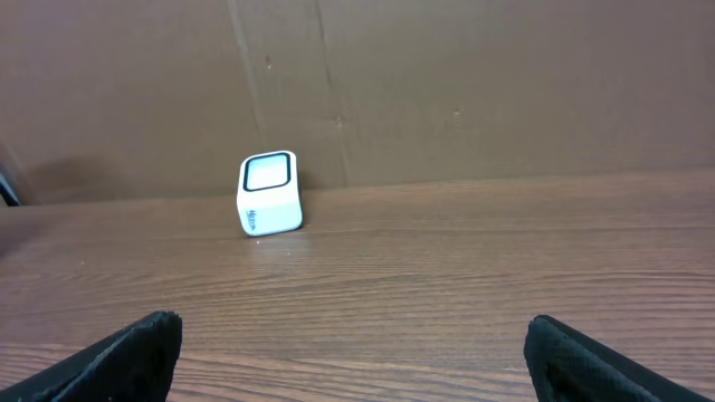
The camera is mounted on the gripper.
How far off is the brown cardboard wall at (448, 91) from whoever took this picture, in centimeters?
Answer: About 56.5 centimeters from the camera.
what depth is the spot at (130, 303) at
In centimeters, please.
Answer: Estimated at 43.2 centimeters.
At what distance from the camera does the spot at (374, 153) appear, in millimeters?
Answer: 634 millimeters.
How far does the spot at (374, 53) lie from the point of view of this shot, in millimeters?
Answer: Looks like 558 millimeters.
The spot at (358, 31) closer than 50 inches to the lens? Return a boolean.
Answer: true
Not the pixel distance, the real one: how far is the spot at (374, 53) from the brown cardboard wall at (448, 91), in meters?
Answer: That's roughly 0.129 meters.
